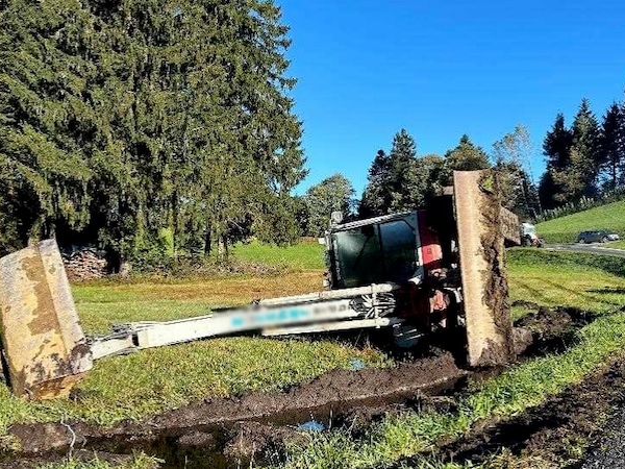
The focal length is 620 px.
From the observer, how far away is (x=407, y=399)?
7.60 metres

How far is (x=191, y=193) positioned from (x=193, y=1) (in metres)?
8.90

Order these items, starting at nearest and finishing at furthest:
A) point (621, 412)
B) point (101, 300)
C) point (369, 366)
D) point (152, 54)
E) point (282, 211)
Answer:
point (621, 412) < point (369, 366) < point (101, 300) < point (152, 54) < point (282, 211)

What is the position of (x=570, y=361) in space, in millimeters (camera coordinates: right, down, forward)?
(3123, 1537, 7663)

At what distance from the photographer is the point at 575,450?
14.8ft

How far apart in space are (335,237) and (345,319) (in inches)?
64.0

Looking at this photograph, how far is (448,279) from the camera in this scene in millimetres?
8571

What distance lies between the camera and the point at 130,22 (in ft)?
81.9

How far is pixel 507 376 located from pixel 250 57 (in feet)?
87.9

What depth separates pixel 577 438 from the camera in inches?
187

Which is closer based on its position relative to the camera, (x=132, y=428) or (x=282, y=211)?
(x=132, y=428)

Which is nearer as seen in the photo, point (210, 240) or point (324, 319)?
point (324, 319)

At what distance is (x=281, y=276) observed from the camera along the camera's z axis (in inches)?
1132

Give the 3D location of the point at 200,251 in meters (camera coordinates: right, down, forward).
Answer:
(-5.36, 0.82, 29.24)

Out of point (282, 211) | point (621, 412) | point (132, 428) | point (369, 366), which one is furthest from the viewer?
point (282, 211)

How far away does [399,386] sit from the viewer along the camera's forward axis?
8181 millimetres

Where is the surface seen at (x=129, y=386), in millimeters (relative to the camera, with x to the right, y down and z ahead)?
(-2376, 1970, 7901)

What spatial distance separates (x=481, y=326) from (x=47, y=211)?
2005 centimetres

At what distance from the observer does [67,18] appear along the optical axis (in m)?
23.9

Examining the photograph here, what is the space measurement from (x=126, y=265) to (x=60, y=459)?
2164 cm

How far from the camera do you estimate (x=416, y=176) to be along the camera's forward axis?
70463mm

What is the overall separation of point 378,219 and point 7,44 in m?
21.3
